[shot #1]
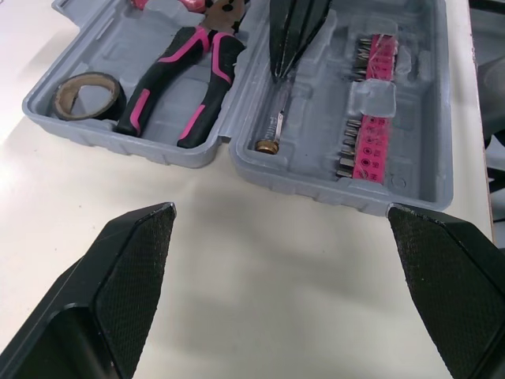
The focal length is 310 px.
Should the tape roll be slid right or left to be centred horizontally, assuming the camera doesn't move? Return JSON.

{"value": "right"}

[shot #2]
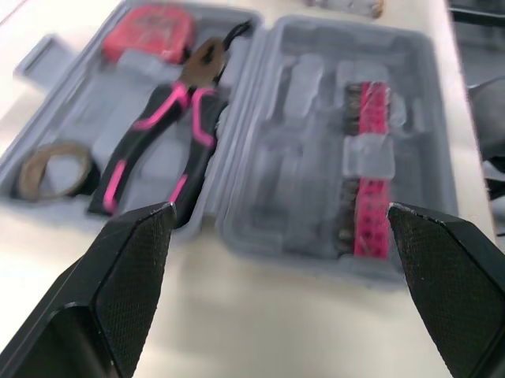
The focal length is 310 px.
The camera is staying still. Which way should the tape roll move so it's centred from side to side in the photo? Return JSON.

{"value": "right"}

